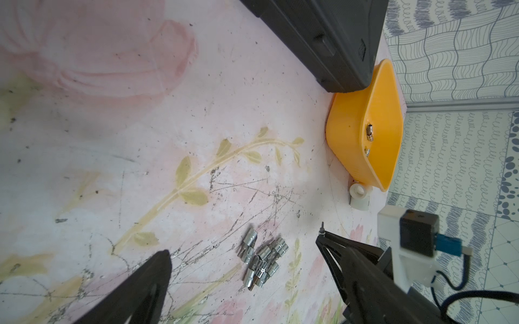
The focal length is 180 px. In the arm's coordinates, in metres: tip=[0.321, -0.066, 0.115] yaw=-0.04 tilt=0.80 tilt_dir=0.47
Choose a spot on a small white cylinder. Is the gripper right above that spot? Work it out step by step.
Small white cylinder: at (360, 199)
Where the gripper would land: (185, 207)
Offset right in the picture ≈ 0.372 m
Offset up in the picture ≈ -0.068 m (as if seen from straight overhead; perspective puts the point's pixel above the landing spot)
Picture right, in the arm's axes = (cos(yaw), sin(yaw)) = (cos(-0.04), sin(-0.04)) = (0.999, -0.040)
Picture up, in the arm's axes = (-sin(yaw), cos(yaw)) = (0.040, 0.999)
Move = offset right * picture right + offset up * picture up = 0.372 * (0.999, -0.040) + (-0.068) * (0.040, 0.999) = (0.369, -0.083) m
New position = tip + move = (0.321, -0.066) + (0.369, -0.083) = (0.690, -0.149) m
Length of the move = sqrt(0.369^2 + (-0.083)^2) = 0.378 m
Lined up (within 0.02 m)? 0.378 >= 0.02, so no
